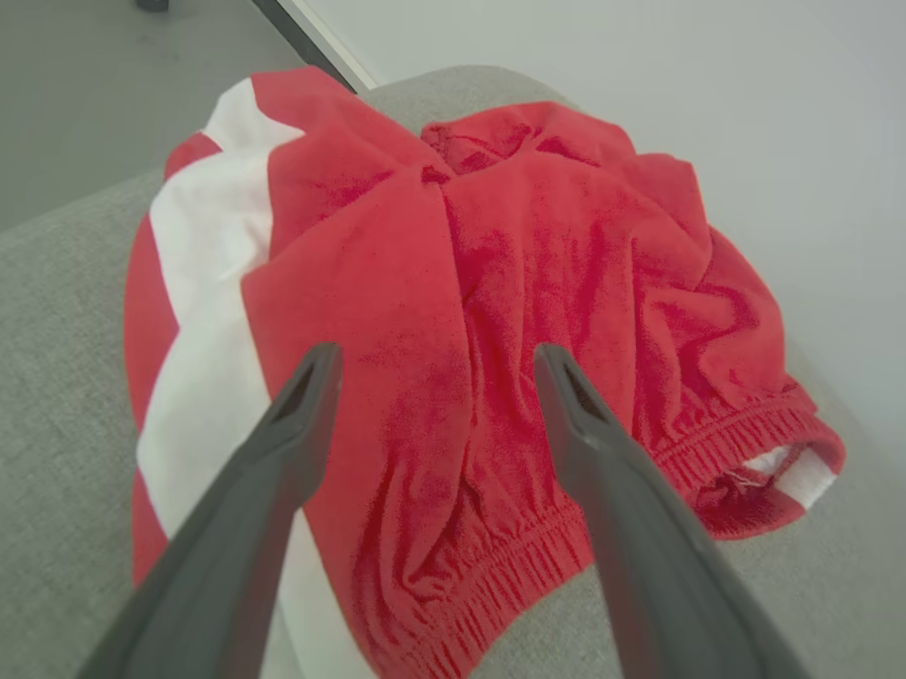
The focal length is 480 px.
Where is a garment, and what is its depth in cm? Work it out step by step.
Position in the image: (480, 240)
Edge pixels: (126, 341), (839, 442)
Size in pixels = sqrt((839 - 126)**2 + (442 - 341)**2) = 720 px
Physical size ~ 21.3 cm
Depth = focal length * physical size / size in pixels = 480 * 21.3 / 720 = 14.2 cm
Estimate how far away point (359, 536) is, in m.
0.113
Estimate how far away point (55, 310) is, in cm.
12.9
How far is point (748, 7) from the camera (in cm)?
31.2
